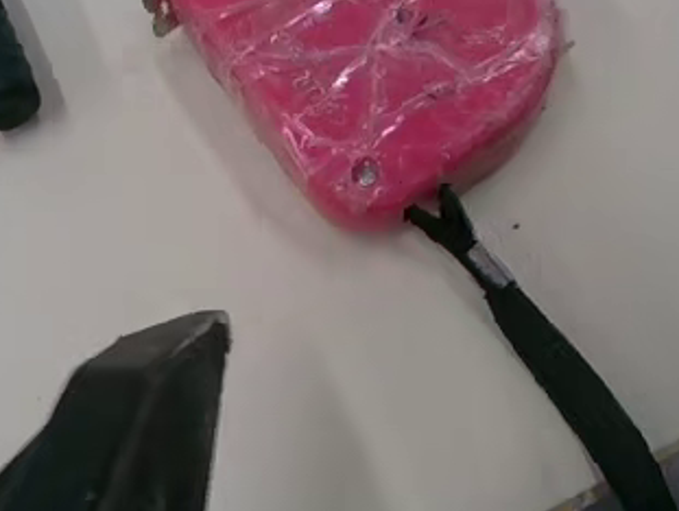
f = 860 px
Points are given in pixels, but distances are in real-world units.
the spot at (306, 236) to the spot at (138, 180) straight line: 3.2 centimetres
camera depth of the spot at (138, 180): 15.4 centimetres
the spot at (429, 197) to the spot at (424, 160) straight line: 0.8 centimetres
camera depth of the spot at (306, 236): 15.0 centimetres
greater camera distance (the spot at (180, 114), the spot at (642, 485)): the spot at (180, 114)
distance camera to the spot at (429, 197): 14.5 centimetres
